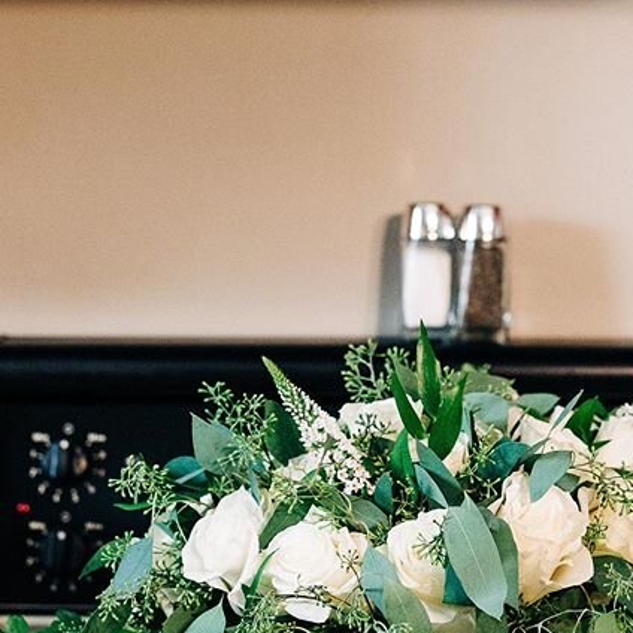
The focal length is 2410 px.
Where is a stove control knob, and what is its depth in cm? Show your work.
Pixel: (67, 463)
Endpoints: (33, 478), (105, 447)
Size in pixels = √((105 − 33)² + (478 − 447)²) = 78 px
Actual size ≈ 5.9 cm
Depth = focal length × actual size ÷ size in pixels = 2410 × 5.9 ÷ 78 = 182.3 cm
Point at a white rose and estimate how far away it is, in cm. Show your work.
Pixel: (545, 536)
Endpoints: (520, 472), (565, 587)
Size in pixels = √((565 − 520)² + (587 − 472)²) = 123 px
Actual size ≈ 6.6 cm
Depth = focal length × actual size ÷ size in pixels = 2410 × 6.6 ÷ 123 = 129.3 cm
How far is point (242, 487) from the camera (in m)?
1.376
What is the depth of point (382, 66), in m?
2.007
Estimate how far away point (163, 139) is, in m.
2.002
